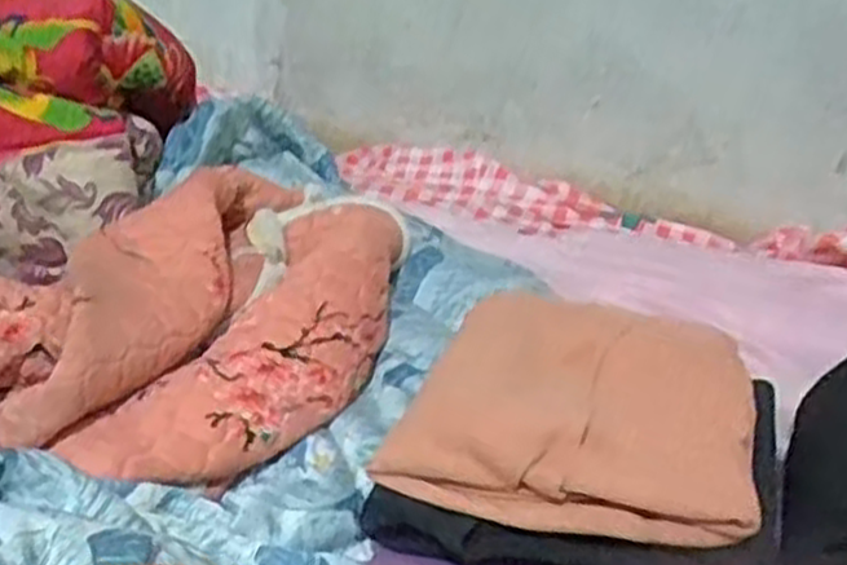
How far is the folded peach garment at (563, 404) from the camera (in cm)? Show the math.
Opposite edges: (368, 465), (760, 524)
Actual size: about 26.4 cm
Apparent size = sqrt((760 - 368)^2 + (524 - 465)^2) = 396 px
Focal length: about 1000 px
Distance = focal length * actual size / apparent size = 1000 * 26.4 / 396 = 66.7 cm
